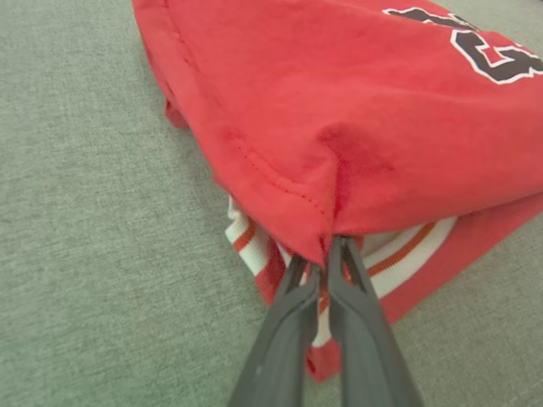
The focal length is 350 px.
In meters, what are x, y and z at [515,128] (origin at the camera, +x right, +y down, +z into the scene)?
(0.110, -0.035, 0.146)

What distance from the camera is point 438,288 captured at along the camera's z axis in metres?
0.132

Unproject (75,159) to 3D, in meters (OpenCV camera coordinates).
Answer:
(-0.077, -0.017, 0.151)

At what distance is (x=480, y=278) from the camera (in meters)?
0.138

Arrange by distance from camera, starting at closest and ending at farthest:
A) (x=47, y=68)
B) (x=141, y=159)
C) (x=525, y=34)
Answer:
(x=141, y=159), (x=47, y=68), (x=525, y=34)

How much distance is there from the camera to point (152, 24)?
6.74 inches

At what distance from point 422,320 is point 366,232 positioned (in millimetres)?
45

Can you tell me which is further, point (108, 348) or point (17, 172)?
point (17, 172)

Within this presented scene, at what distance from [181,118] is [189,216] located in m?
0.049

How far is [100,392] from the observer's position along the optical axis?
10.4cm

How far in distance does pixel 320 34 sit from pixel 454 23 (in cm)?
10.4

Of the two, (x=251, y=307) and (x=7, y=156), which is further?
(x=7, y=156)

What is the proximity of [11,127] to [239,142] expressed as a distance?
99 millimetres

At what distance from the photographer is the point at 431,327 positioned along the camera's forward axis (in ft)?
0.406

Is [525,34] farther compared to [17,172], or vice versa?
[525,34]

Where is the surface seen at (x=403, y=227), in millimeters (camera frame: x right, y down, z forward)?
(47, 9, 121)

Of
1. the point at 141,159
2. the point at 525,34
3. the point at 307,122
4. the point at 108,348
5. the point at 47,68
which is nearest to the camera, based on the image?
the point at 108,348

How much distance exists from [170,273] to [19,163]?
0.254ft

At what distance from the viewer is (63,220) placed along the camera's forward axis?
0.441 ft

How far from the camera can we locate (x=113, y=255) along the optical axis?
0.128 metres

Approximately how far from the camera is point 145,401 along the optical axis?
4.09 inches

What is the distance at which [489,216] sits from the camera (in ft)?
0.478

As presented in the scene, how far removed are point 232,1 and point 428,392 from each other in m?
0.191
